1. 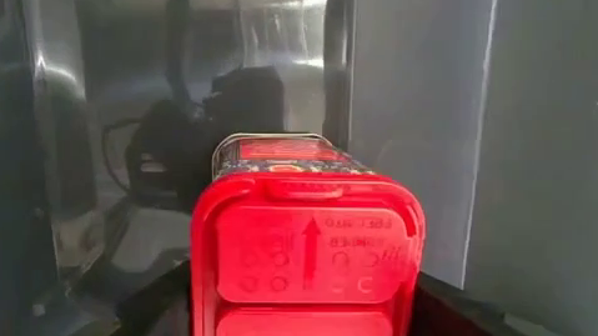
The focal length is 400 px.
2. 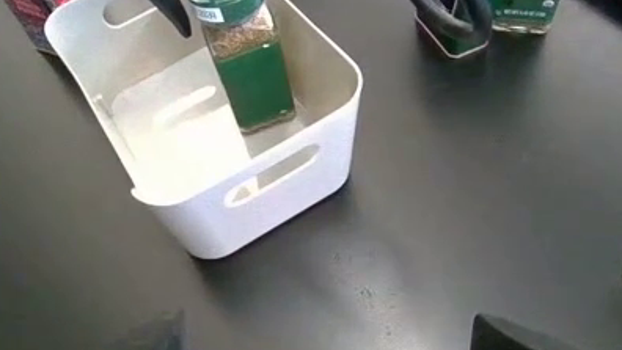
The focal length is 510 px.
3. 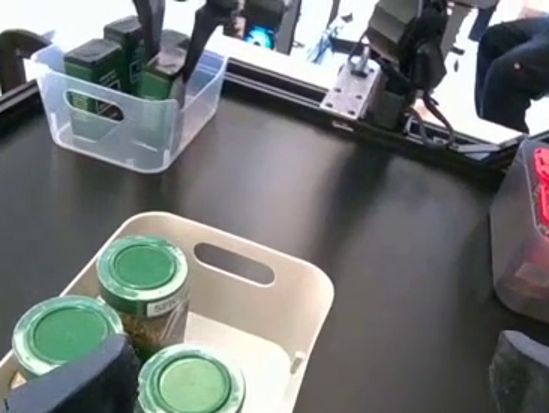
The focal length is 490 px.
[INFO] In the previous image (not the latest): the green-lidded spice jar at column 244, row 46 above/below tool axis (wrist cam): 60 mm up
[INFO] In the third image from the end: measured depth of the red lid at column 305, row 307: 84 mm
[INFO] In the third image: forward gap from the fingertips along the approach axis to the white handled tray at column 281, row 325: 213 mm
